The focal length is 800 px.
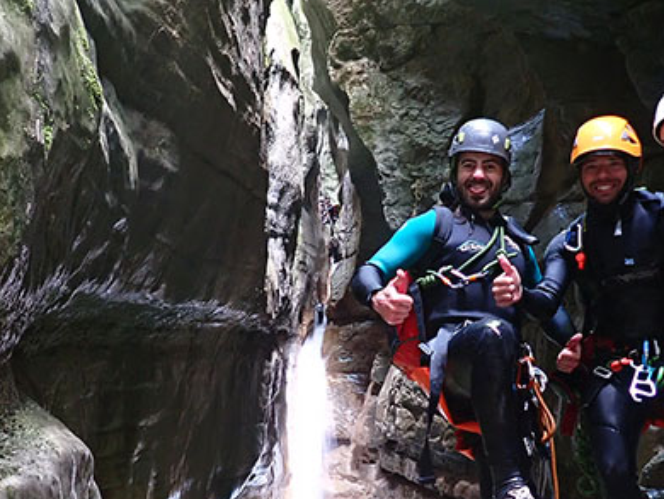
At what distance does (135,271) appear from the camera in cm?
647

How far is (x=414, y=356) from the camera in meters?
4.38

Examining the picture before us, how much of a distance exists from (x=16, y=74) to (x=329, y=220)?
15.3 m

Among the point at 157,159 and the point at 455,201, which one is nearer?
the point at 455,201

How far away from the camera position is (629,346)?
13.8 ft

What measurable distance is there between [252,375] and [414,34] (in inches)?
247

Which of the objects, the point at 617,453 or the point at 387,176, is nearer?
the point at 617,453

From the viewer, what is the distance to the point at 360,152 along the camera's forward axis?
57.2 feet

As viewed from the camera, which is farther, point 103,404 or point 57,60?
point 103,404

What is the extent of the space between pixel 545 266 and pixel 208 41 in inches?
140

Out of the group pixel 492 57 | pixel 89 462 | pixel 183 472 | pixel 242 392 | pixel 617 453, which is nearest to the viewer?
pixel 617 453

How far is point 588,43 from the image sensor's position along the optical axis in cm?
1107

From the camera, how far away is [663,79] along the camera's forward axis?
32.4ft

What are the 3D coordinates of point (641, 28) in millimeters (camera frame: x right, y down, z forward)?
(3591, -2565, 9904)

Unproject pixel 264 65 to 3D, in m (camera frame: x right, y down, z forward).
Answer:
(-0.74, -1.96, 8.72)

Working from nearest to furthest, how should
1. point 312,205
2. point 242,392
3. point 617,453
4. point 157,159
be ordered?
point 617,453
point 157,159
point 242,392
point 312,205

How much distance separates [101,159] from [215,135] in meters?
2.36

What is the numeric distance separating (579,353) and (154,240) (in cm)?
371

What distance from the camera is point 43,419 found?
463 cm

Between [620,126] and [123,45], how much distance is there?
332 cm

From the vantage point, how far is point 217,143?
292 inches

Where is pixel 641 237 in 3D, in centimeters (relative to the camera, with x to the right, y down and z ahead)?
(160, -5, 430)

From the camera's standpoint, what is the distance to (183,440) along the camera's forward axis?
334 inches
